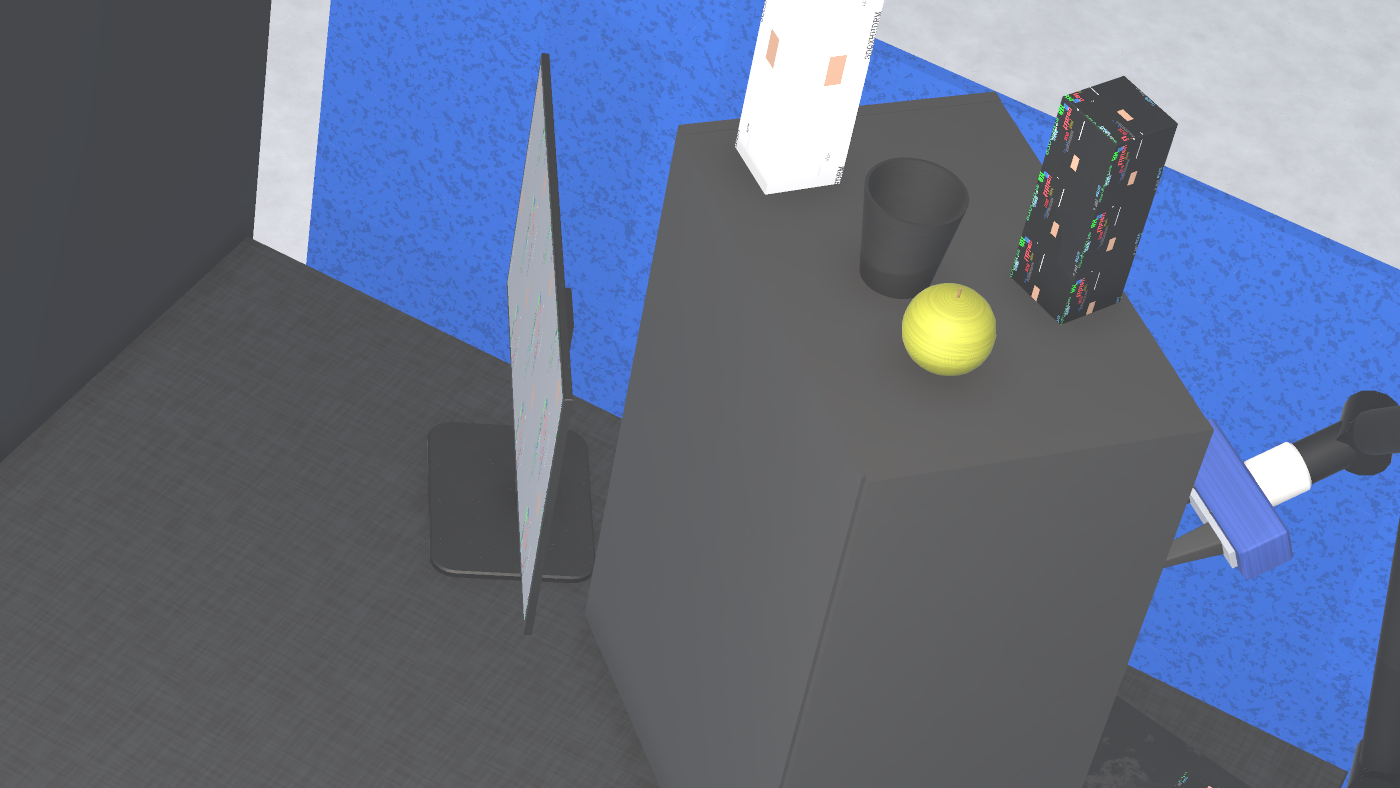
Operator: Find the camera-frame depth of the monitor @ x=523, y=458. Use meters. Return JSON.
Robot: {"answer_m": 3.15}
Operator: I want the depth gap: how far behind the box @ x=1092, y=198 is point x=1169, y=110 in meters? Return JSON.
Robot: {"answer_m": 2.81}
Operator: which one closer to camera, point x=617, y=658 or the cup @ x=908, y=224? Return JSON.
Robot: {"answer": "cup @ x=908, y=224"}
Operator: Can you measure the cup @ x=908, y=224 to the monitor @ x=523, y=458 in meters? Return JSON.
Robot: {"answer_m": 0.69}
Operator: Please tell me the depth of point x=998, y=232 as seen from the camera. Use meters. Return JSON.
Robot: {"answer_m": 2.74}
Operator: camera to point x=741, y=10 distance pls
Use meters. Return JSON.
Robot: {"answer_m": 3.24}
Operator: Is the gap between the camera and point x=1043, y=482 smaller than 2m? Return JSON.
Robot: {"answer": false}
